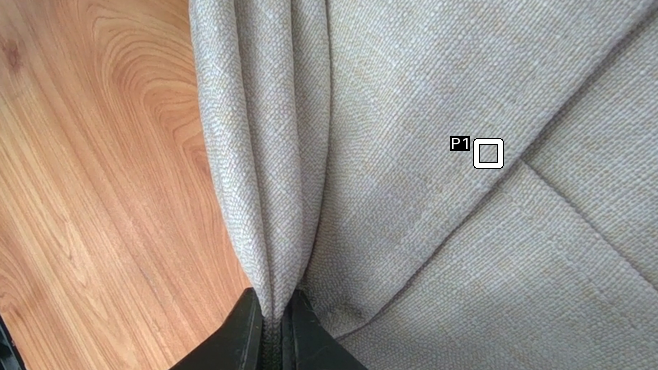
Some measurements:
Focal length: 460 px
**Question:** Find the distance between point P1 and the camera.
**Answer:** About 0.114 m

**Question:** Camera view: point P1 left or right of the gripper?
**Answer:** Right

